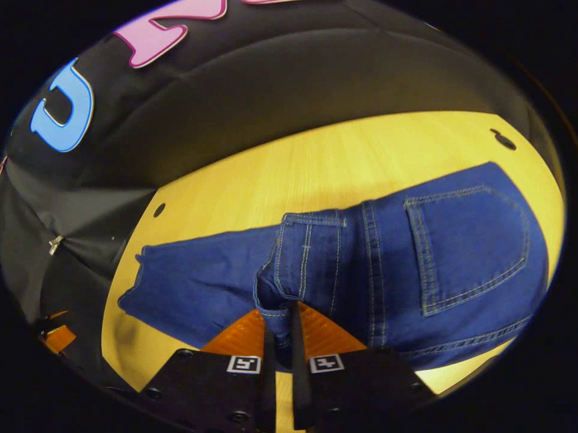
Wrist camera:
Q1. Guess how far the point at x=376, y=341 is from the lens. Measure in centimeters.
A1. Roughly 9.1cm from the viewpoint.

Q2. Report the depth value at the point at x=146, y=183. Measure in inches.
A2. 15.7in.

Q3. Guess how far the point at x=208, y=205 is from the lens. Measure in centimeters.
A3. Around 33.0cm.

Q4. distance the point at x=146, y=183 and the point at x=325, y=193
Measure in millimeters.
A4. 454mm or so.

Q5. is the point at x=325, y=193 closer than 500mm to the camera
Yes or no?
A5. yes

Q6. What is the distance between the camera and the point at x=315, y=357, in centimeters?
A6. It's roughly 6.3cm from the lens.

